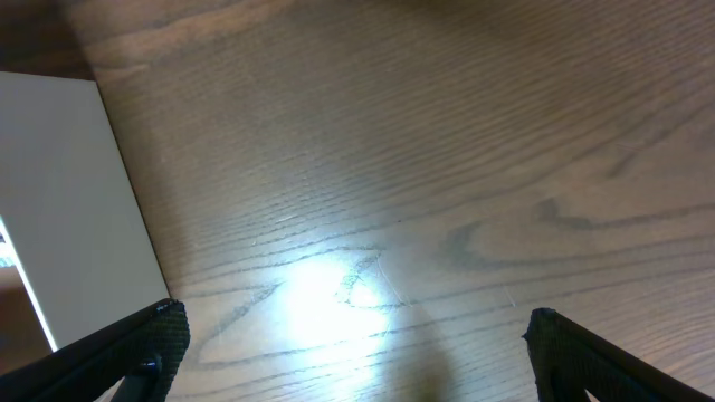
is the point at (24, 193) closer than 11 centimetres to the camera No.
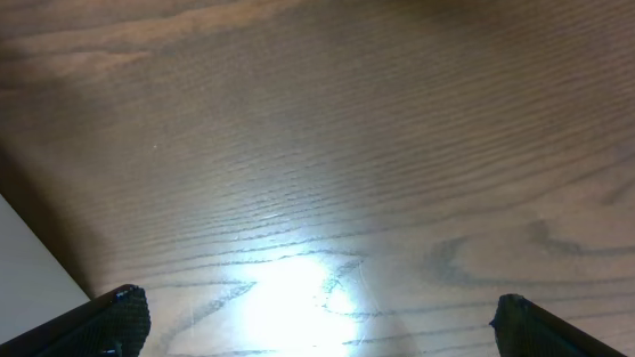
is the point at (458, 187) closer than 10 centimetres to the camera No.
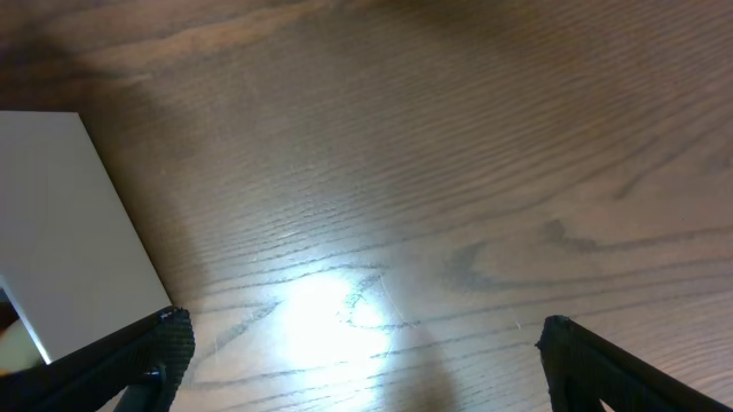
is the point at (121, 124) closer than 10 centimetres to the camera No.
